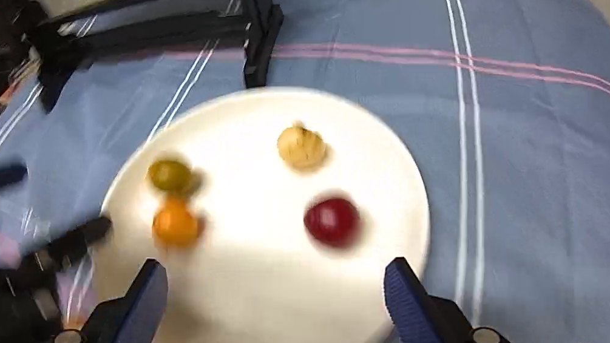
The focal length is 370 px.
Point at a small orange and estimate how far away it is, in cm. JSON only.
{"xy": [173, 227], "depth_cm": 27.4}
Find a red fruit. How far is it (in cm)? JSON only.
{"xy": [331, 220], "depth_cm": 24.2}
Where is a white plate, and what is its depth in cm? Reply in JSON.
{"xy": [271, 312], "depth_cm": 24.3}
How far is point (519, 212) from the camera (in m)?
0.234
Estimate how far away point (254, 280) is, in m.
0.261
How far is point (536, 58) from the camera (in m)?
0.308
